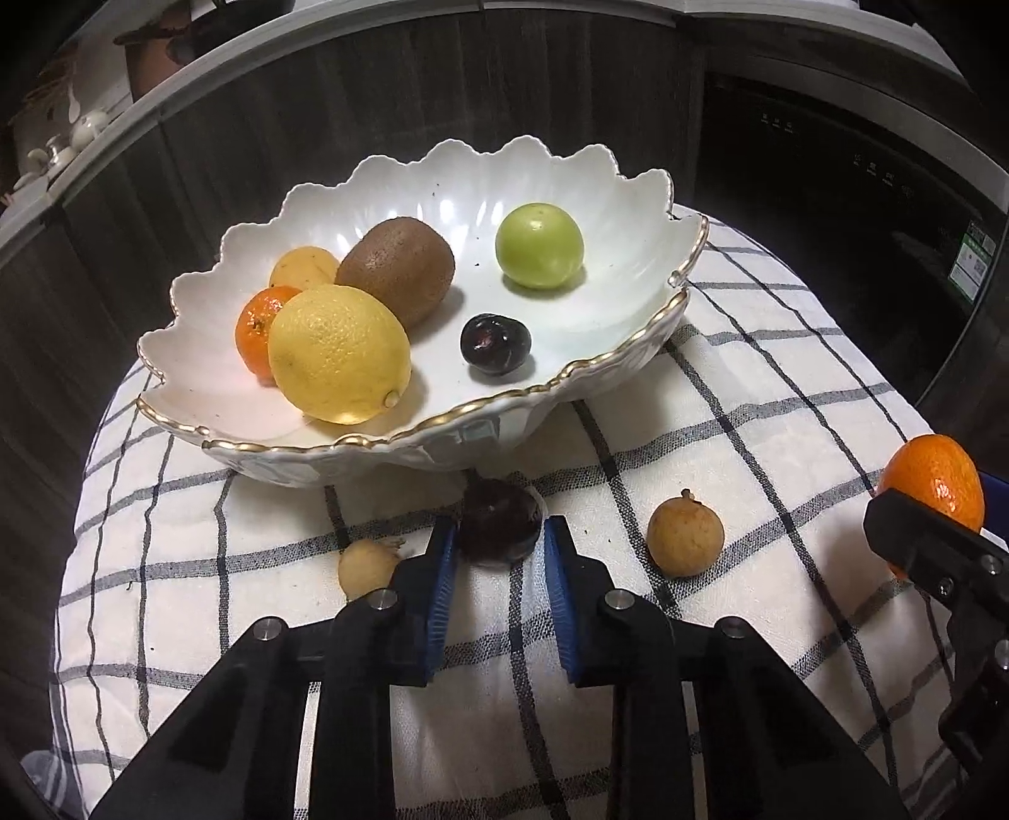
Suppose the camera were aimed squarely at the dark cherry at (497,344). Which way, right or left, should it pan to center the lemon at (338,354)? Left.
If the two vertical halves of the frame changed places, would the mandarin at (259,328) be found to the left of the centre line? No.
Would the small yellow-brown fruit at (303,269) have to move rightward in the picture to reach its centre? Yes.
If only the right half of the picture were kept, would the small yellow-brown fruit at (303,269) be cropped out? Yes.
